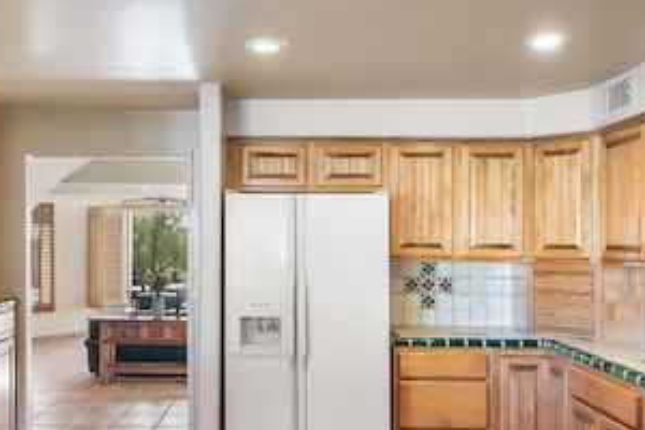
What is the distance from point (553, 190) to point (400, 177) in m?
0.89

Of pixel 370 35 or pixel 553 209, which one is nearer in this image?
pixel 370 35

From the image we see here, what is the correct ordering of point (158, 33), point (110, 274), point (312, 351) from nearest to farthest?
point (158, 33) → point (312, 351) → point (110, 274)

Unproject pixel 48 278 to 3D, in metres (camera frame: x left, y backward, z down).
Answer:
(4.15, -9.29, 0.96)

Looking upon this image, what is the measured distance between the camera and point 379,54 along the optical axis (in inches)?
118

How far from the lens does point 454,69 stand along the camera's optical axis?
3291 mm

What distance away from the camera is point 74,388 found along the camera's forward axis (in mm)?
6185

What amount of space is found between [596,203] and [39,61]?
3058 millimetres

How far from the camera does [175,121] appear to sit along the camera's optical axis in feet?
13.7

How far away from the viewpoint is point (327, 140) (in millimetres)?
3925

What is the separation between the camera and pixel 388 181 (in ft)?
12.9

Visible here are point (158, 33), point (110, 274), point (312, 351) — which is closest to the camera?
point (158, 33)

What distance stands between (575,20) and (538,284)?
189 centimetres

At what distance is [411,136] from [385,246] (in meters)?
0.80

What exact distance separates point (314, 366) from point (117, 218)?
23.4 feet

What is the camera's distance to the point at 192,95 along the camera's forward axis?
380 cm

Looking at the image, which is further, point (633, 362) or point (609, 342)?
point (609, 342)

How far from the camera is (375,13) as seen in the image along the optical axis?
248cm

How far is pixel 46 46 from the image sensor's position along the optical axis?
2.81 m

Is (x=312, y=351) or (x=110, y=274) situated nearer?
(x=312, y=351)

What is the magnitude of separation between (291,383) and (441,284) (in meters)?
1.32

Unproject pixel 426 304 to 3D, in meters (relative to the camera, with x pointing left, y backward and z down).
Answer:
(-0.67, -4.20, 0.59)

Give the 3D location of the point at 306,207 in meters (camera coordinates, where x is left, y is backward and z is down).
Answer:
(0.10, -3.49, -0.04)
